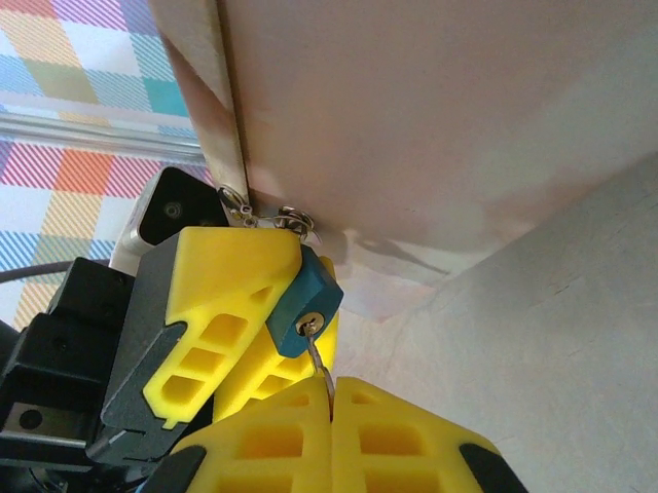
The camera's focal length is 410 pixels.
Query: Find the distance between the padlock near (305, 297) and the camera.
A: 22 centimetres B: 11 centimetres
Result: B: 11 centimetres
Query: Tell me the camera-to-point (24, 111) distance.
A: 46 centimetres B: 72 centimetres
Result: B: 72 centimetres
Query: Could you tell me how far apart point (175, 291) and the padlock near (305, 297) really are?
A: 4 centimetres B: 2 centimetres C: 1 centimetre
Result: A: 4 centimetres
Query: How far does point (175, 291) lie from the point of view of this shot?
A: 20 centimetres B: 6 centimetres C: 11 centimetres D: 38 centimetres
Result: C: 11 centimetres
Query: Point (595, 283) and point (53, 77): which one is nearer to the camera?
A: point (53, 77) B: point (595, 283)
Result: B: point (595, 283)
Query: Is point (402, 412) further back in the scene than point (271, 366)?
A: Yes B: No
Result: B: No
